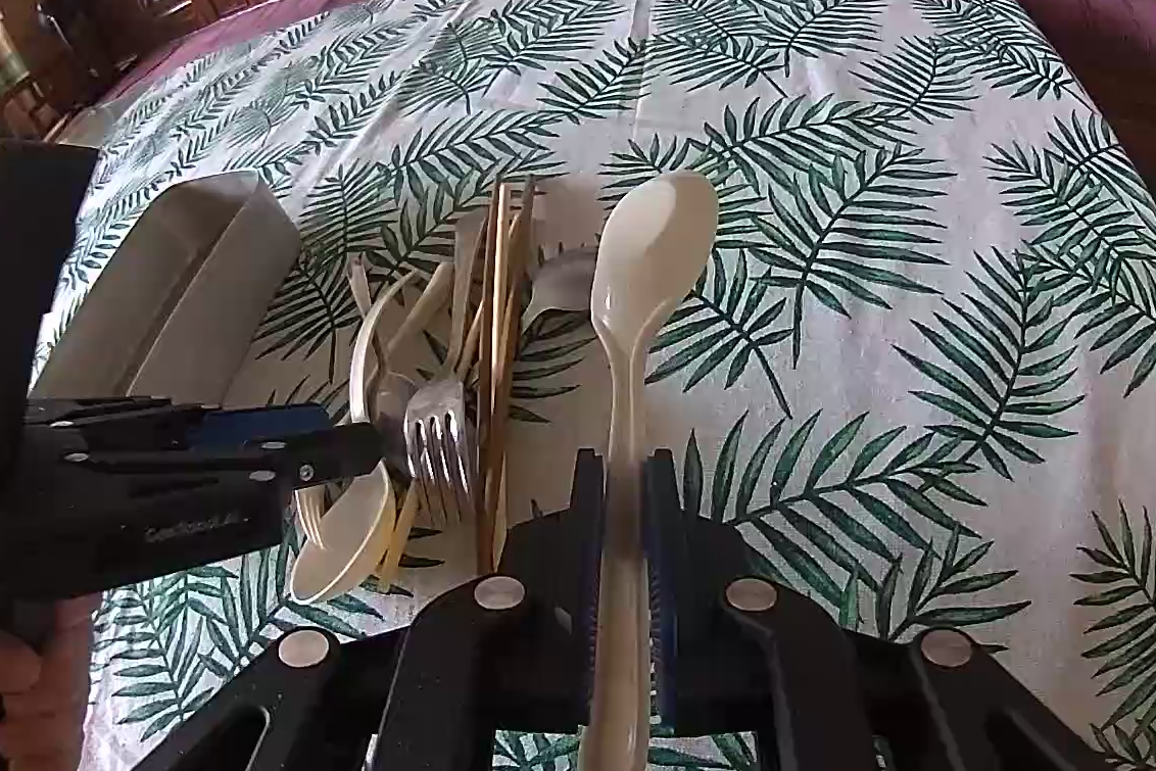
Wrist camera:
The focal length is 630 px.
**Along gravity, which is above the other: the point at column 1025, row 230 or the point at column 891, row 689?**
The point at column 891, row 689

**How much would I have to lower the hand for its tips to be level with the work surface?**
8.2 cm

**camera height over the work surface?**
20.4 cm

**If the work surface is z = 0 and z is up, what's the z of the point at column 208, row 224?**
1.9 cm

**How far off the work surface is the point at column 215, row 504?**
10.3 cm

